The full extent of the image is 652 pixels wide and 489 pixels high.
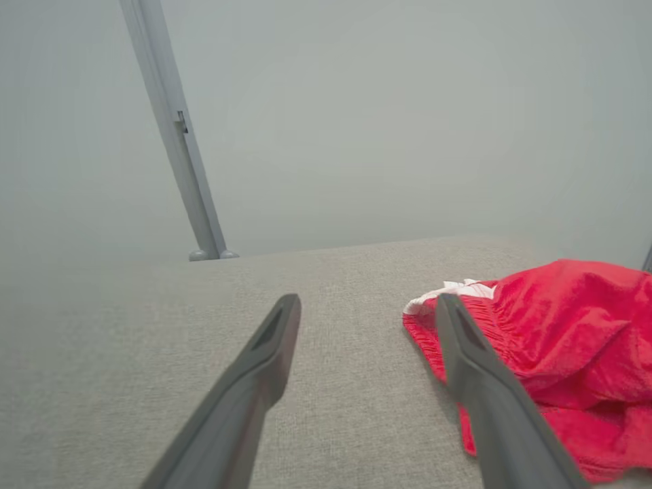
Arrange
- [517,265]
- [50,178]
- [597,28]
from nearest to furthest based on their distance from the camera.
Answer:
[517,265] → [597,28] → [50,178]

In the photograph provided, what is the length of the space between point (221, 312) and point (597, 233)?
2.620ft

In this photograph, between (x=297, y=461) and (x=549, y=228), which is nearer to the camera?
(x=297, y=461)

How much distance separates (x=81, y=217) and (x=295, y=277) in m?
0.563

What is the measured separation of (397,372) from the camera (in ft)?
0.689

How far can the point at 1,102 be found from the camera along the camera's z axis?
0.598m

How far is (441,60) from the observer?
0.555m

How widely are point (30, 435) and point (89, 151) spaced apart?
0.572m

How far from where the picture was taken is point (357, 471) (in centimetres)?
15.6

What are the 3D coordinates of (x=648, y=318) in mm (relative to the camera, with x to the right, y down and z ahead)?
(189, 43, 171)

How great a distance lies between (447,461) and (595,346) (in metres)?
0.095

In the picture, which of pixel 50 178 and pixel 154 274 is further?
pixel 50 178

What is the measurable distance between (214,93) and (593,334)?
1.996ft

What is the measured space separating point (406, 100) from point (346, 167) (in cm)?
15.3

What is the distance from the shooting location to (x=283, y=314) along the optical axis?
93mm

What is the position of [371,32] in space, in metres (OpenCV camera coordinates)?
(0.071, -0.331, 0.542)

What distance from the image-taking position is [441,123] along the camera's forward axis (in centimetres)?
59.7

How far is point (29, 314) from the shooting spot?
1.051ft

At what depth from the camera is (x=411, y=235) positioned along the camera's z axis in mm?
690

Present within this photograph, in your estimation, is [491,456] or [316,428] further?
[316,428]

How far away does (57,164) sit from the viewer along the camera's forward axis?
0.643 meters

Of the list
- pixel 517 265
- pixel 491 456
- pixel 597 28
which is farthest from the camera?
pixel 597 28

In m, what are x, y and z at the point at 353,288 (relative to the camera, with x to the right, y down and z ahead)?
(0.025, 0.041, 0.309)
